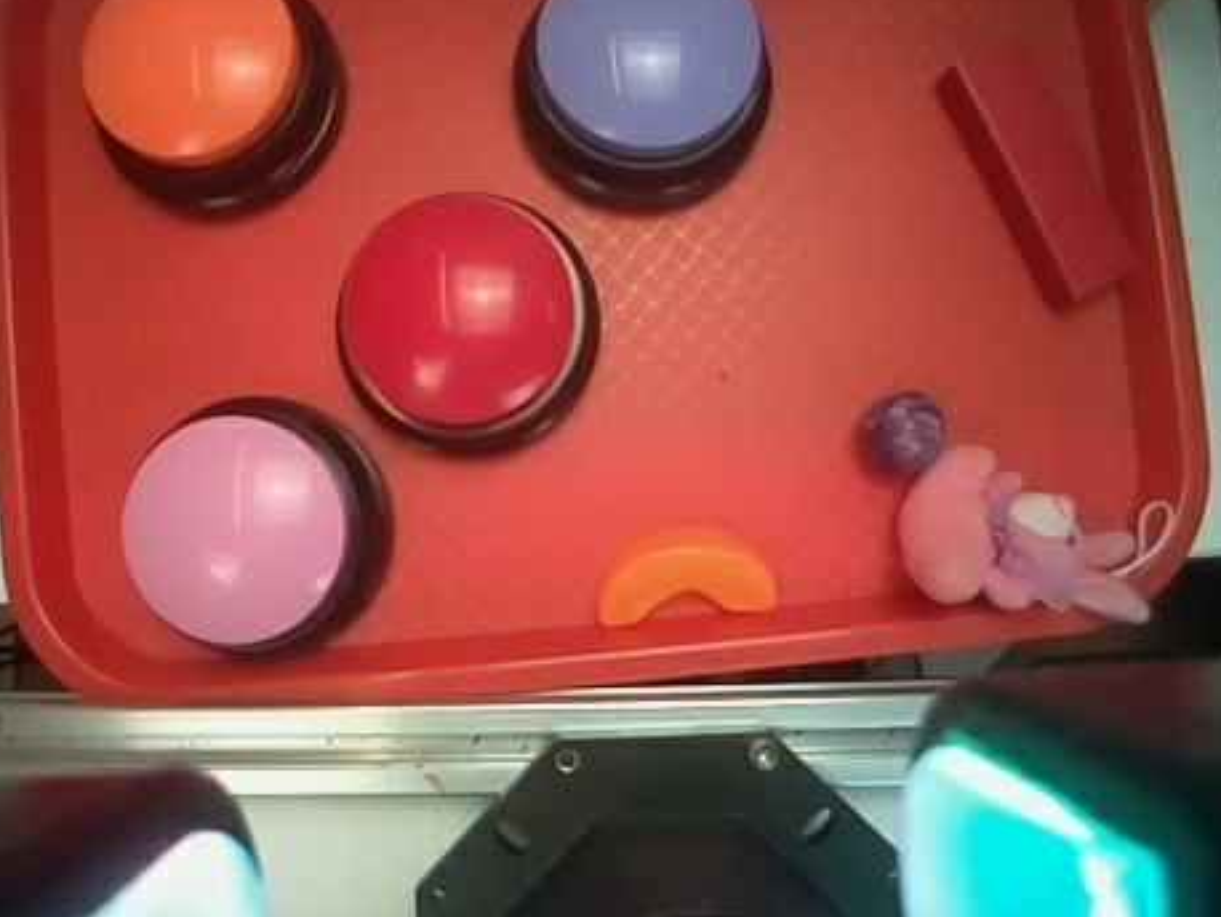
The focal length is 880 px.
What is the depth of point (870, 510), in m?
0.302
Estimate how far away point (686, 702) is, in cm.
28.7
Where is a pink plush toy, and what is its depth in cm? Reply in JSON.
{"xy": [998, 537], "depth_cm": 27.6}
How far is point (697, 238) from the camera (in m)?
0.302
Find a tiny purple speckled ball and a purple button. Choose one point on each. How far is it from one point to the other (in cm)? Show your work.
Tiny purple speckled ball: at (902, 430), depth: about 27.8 cm
Purple button: at (643, 46), depth: about 26.9 cm
Offset in the image plane: about 14.5 cm
Depth offset = 27.8 - 26.9 = 0.9 cm
Straight-line distance = sqrt(offset in the image plane^2 + depth offset^2) = sqrt(14.5^2 + 0.9^2) = 14.5 cm
